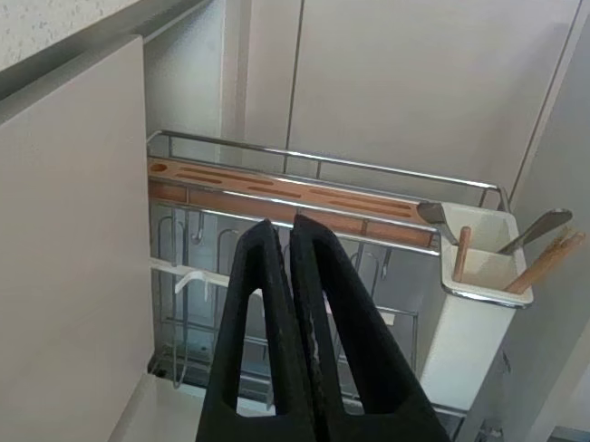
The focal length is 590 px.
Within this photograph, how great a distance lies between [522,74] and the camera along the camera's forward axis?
772 millimetres

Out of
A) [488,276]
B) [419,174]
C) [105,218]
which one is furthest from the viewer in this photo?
[419,174]

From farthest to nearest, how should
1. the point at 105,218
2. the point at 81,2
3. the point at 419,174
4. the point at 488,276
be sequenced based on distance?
the point at 419,174, the point at 488,276, the point at 105,218, the point at 81,2

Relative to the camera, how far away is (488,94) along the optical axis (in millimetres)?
791

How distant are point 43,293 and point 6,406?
69 mm

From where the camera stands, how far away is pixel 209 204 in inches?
26.48

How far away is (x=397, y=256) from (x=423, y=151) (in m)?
0.203

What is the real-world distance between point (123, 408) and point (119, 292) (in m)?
0.137

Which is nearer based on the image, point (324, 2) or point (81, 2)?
point (81, 2)

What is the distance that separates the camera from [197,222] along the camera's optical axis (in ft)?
2.238

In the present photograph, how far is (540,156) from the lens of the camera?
0.760 metres

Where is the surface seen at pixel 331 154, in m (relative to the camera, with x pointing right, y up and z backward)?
(0.050, 0.095, -0.876)

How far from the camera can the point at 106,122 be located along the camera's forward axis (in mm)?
397

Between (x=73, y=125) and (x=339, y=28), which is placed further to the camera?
(x=339, y=28)

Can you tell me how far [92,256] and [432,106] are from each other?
0.545 metres

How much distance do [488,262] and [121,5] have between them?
41.9 centimetres

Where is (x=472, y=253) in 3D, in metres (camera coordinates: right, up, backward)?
(0.174, -0.033, -0.603)

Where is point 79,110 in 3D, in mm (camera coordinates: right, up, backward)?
(-131, 67, -352)

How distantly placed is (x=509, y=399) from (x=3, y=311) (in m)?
0.522

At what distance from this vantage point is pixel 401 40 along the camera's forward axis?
2.544 ft

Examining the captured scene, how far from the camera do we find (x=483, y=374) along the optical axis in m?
0.598

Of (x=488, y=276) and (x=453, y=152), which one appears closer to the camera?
(x=488, y=276)

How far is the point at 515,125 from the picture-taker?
80.6cm
